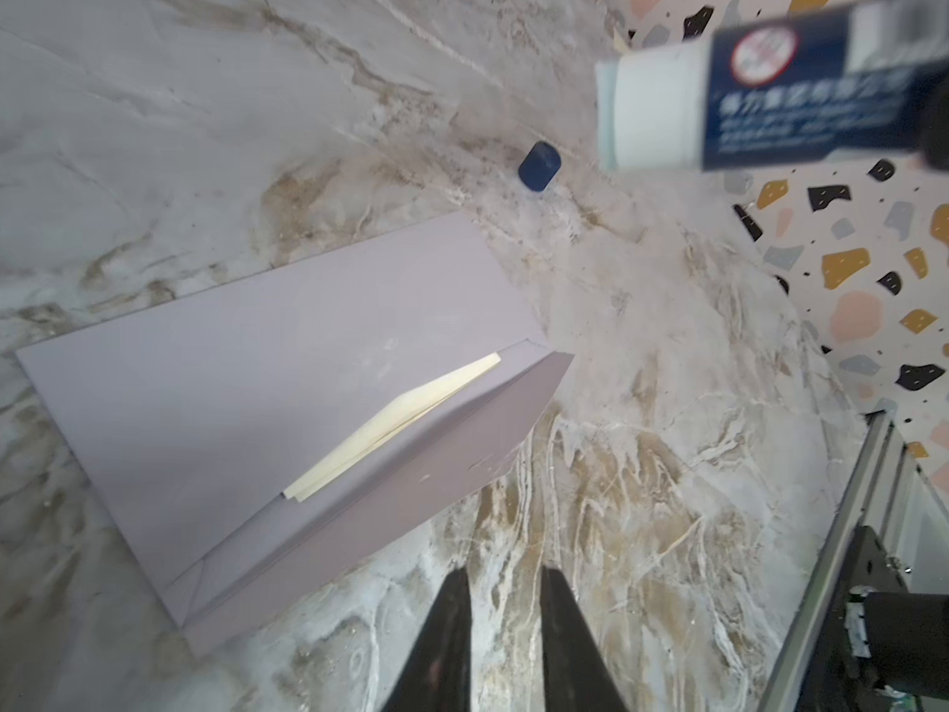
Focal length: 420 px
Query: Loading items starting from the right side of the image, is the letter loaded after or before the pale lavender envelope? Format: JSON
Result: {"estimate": "before"}
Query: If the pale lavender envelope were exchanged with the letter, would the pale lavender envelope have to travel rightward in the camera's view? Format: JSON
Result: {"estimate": "yes"}
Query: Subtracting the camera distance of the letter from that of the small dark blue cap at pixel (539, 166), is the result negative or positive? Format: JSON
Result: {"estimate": "positive"}
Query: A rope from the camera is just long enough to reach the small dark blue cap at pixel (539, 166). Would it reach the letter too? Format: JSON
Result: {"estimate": "yes"}
